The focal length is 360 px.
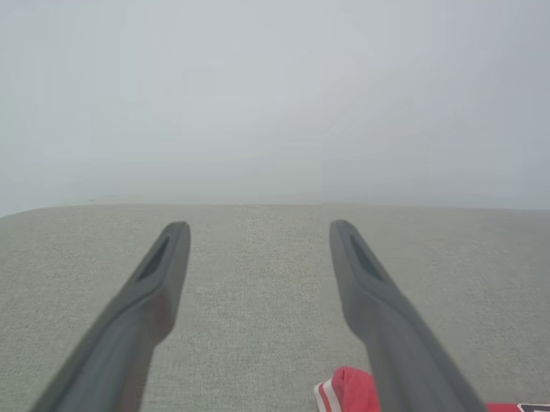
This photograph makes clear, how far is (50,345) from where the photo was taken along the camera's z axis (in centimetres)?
28.1

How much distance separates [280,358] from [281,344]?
1.3 cm

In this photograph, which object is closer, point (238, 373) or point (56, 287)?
point (238, 373)

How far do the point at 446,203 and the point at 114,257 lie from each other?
64.7cm

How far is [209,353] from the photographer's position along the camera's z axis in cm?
28.1

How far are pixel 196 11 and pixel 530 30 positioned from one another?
1.865 ft

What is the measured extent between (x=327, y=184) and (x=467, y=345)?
0.449 m

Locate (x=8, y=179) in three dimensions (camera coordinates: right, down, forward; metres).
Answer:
(-0.524, -0.053, 0.682)

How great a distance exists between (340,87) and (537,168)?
0.457 metres

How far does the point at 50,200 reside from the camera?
70.7 centimetres

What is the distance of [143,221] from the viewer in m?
0.466

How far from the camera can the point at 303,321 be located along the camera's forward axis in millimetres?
314

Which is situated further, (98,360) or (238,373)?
(238,373)

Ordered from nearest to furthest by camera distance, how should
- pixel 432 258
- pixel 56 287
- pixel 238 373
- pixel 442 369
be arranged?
pixel 442 369, pixel 238 373, pixel 56 287, pixel 432 258

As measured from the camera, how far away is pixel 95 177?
68.9cm

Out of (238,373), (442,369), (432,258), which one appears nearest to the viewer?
(442,369)

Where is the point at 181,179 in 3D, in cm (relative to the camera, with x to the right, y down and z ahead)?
(-18.4, -5.3, 69.6)

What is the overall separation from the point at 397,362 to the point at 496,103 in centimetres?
74.1

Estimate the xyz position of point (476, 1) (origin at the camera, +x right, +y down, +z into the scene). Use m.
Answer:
(0.331, -0.338, 0.572)

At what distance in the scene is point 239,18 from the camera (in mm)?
568

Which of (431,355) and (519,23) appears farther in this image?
(519,23)

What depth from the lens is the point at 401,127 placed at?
0.667 m

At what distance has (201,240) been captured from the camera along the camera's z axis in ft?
1.385
